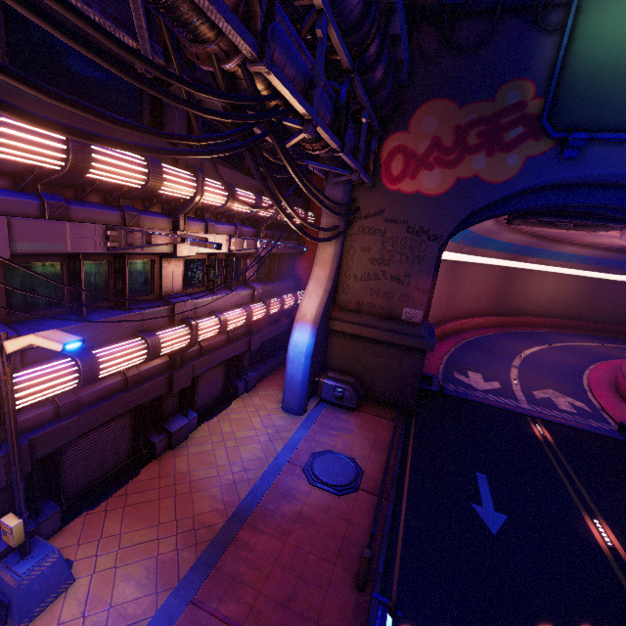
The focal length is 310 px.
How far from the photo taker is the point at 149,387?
9844 millimetres

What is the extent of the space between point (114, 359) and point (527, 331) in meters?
46.4

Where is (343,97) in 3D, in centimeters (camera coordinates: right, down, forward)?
(91, -634, 920)

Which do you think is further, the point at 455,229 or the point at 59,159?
the point at 455,229

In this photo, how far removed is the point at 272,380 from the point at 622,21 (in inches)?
794

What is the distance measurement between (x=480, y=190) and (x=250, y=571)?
15874 mm

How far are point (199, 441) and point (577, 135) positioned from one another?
18.2 meters

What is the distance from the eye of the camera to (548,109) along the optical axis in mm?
11828

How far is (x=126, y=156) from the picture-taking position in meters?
7.16

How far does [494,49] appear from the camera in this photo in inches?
500

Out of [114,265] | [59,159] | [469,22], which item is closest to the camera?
[59,159]

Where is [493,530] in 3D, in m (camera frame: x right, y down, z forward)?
(5.71, 6.89, 9.91)

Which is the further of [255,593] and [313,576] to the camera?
[313,576]

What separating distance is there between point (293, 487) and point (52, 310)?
28.0ft

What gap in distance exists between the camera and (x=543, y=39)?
477 inches

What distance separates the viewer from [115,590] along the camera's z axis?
689 centimetres

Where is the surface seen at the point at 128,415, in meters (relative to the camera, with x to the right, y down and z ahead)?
(-5.91, 3.28, 10.04)

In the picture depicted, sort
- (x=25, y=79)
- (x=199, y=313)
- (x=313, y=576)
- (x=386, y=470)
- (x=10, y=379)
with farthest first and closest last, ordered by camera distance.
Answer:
(x=199, y=313) > (x=386, y=470) > (x=313, y=576) > (x=10, y=379) > (x=25, y=79)

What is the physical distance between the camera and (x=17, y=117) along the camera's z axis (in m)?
2.92

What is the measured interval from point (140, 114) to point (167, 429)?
391 inches

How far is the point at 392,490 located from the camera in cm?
1075

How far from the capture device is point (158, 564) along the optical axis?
7.51 m

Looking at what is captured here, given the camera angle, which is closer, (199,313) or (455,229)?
(199,313)
